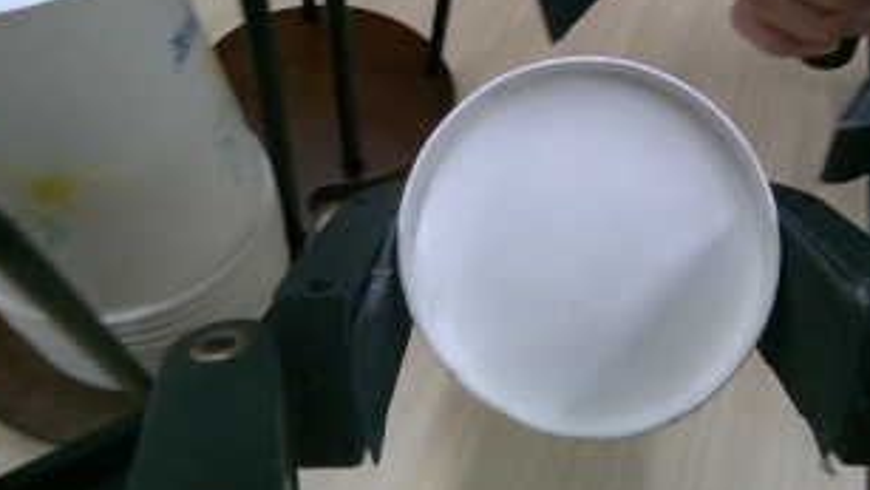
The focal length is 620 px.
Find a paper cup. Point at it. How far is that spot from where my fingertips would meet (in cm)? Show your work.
Where the fingertips would meet: at (571, 228), depth ≈ 11.4 cm
Paper cup: at (588, 219), depth ≈ 8.5 cm
Forward = object depth − fingertip depth = 8.5 − 11.4 = -2.9 cm
Right of the fingertips ≈ 0.0 cm
Down from the fingertips ≈ -0.3 cm
Straight-line distance = √(forward² + right² + down²) = √((-2.9)² + 0.0² + (-0.3)²) = 2.9 cm
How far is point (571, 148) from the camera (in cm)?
8.5
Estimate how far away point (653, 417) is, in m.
0.080
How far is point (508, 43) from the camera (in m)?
0.315
